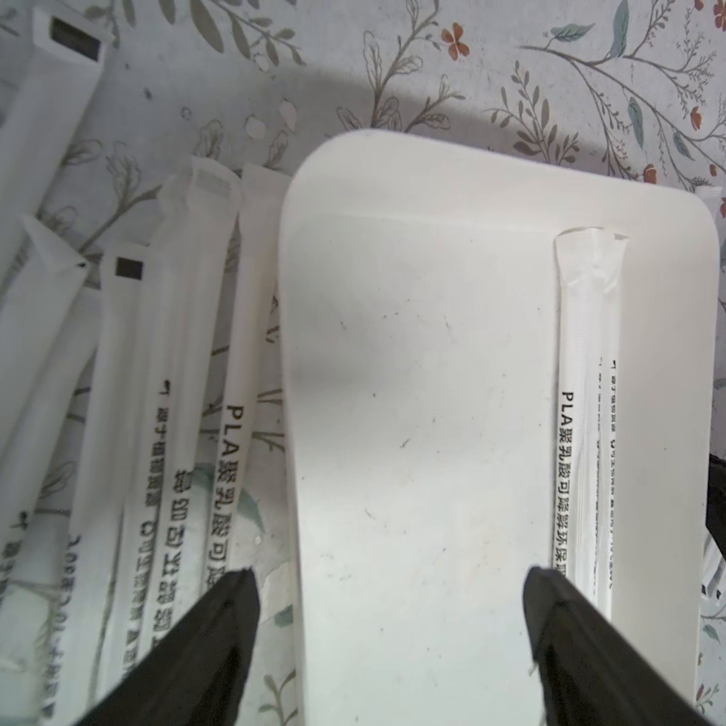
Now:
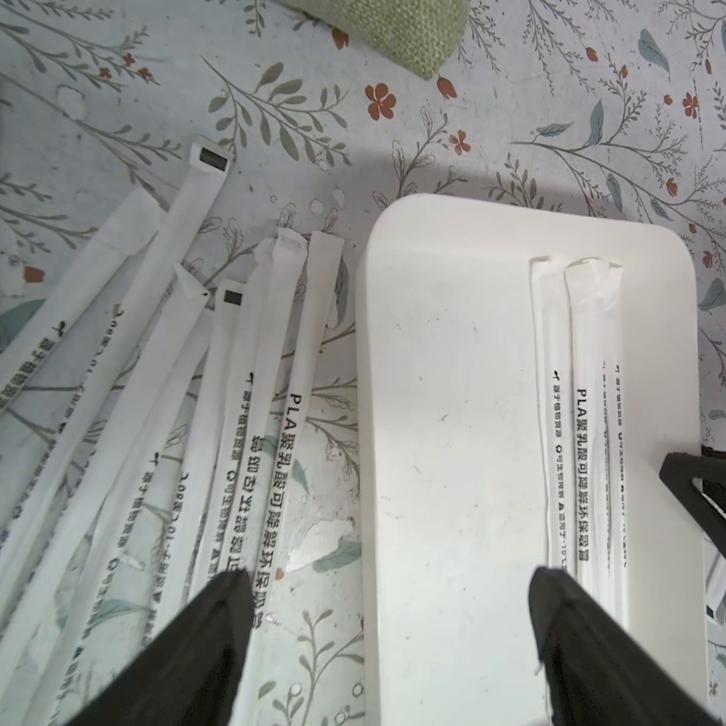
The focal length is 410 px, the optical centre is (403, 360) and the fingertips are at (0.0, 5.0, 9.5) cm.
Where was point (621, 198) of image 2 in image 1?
[642, 129]
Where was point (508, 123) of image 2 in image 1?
[516, 17]
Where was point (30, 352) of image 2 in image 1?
out of view
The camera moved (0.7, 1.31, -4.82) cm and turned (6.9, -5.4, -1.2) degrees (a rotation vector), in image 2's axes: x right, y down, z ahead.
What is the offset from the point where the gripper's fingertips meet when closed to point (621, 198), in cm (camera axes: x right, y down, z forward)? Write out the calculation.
Match in image 1: (642, 129)
Lens distortion: small
With the camera's turn undone = (642, 129) rotated by (-6.9, 5.4, 1.2) degrees = (685, 184)
Disparity in x = 685 - 621 = 64 px
Pixels from centre = 685 - 403 = 282 px
Depth = (focal length · move right - pixels from centre · move ahead) / disparity = (410 · 0.7 - 282 · (-4.82)) / 64 = (287 - (-1359.24)) / 64 = 1646.24 / 64 = 25.7 cm
Right of the camera ≈ 13.7 cm
Down from the camera ≈ -9.6 cm
Offset = (right, down, depth) - fingertips = (13.7, -9.6, 25.7) - (0.0, 5.0, 9.5) = (13.7, -14.6, 16.2) cm
If I closed now, would that point be between the fingertips? no
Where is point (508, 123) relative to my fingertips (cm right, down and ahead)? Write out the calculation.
Match in image 1: (516, 17)
Lens distortion: small
With the camera's turn undone = (516, 17) rotated by (-6.9, 5.4, 1.2) degrees = (553, 88)
Disparity in x = 553 - 508 = 45 px
Pixels from centre = 553 - 403 = 150 px
Depth = (focal length · move right - pixels from centre · move ahead) / disparity = (410 · 0.7 - 150 · (-4.82)) / 45 = (287 - (-723)) / 45 = 1010 / 45 = 22.4 cm
Right of the camera ≈ 5.8 cm
Down from the camera ≈ -12.2 cm
Offset = (right, down, depth) - fingertips = (5.8, -12.2, 22.4) - (0.0, 5.0, 9.5) = (5.8, -17.2, 12.9) cm
If I closed now, would that point be between the fingertips? no
